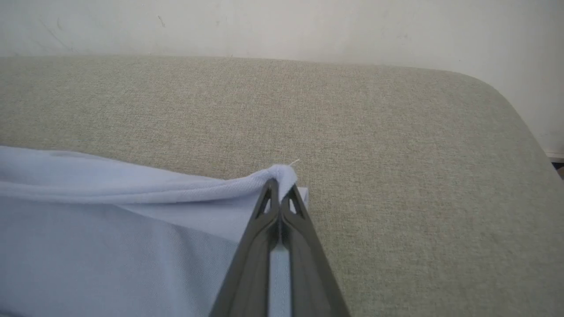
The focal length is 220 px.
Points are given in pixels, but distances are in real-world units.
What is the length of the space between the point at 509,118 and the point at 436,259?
0.22 metres

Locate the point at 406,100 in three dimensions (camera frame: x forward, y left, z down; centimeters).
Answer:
(25.9, -15.1, -6.9)

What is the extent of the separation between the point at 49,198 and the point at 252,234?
8.08 inches

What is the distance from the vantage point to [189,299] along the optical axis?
136 mm

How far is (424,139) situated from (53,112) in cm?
41.6

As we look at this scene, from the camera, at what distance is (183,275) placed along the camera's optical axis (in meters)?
0.14

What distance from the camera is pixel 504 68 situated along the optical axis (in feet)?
1.32

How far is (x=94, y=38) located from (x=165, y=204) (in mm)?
517

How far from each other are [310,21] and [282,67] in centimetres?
15.0

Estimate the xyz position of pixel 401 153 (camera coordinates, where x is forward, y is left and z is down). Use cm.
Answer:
(20.9, -11.6, -0.4)

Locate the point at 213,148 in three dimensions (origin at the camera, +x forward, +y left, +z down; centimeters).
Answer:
(21.4, 6.7, -0.9)

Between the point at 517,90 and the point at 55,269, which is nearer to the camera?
the point at 55,269

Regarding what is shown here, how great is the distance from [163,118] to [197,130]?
46mm

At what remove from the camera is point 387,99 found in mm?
259

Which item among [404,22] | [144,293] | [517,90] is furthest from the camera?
[517,90]

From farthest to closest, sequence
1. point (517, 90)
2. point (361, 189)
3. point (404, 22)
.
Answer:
point (517, 90) > point (404, 22) > point (361, 189)

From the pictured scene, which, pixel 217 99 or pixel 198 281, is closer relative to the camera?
pixel 198 281

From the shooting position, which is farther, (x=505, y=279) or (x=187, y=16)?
(x=187, y=16)

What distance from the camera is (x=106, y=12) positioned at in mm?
401

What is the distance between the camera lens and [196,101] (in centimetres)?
25.6

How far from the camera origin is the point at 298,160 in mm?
203

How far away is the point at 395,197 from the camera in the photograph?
18.2cm

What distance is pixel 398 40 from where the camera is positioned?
39.1cm
